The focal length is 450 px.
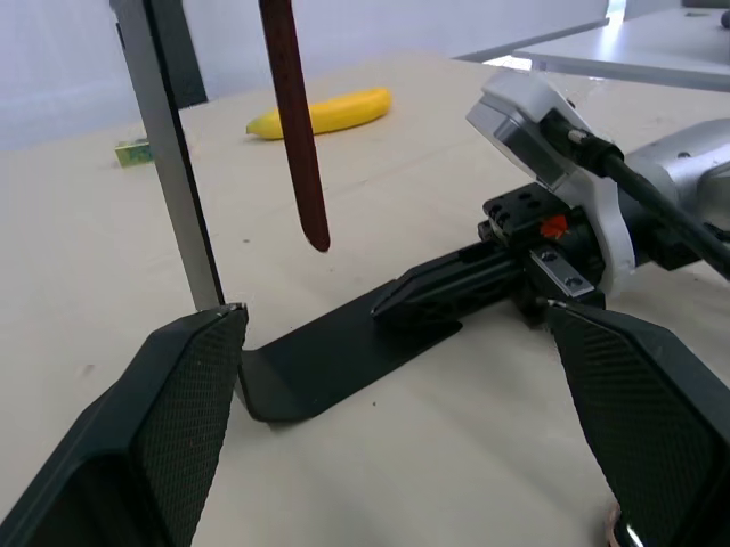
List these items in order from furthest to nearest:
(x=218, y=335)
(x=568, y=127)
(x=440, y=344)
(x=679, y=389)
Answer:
1. (x=440, y=344)
2. (x=568, y=127)
3. (x=218, y=335)
4. (x=679, y=389)

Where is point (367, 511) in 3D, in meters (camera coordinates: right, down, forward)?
(0.003, 0.090, 0.169)

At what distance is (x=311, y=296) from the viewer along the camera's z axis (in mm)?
287

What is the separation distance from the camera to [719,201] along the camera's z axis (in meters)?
0.201

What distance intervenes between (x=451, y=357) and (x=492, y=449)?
0.055 metres

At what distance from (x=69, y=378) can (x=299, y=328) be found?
0.128m

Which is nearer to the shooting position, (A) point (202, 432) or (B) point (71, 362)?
(A) point (202, 432)

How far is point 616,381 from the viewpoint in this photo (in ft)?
0.249

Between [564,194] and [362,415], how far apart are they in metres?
0.142

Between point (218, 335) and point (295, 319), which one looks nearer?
point (218, 335)

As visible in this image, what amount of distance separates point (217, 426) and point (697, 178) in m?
0.233

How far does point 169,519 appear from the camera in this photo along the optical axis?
0.210 ft

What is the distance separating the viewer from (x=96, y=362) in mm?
254

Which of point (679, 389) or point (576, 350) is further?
point (576, 350)

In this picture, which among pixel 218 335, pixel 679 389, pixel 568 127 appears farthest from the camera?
pixel 568 127

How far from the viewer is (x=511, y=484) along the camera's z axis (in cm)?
17.3

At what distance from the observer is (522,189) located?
238 millimetres

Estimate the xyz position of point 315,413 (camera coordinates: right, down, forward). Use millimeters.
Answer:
(-21, 65, 210)

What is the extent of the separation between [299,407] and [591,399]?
0.500 feet

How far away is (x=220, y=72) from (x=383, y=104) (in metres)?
0.412

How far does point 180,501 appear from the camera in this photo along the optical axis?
0.222 ft

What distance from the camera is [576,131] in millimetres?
169

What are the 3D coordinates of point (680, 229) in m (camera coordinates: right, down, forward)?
(0.107, -0.015, 0.148)
